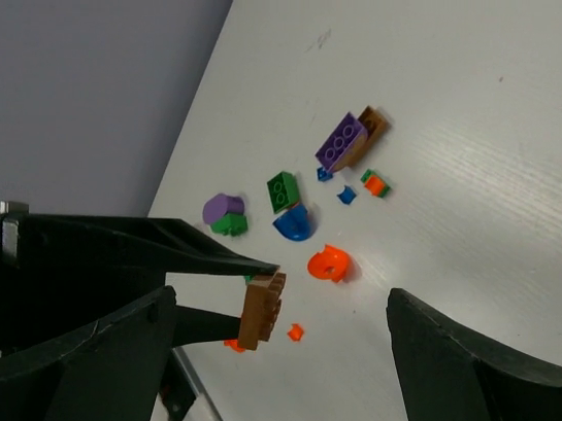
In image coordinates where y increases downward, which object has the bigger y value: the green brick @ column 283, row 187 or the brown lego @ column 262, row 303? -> the brown lego
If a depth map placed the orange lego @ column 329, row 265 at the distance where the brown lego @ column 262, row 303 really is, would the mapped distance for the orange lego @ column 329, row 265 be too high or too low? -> too low
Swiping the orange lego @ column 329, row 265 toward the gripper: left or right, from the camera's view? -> left
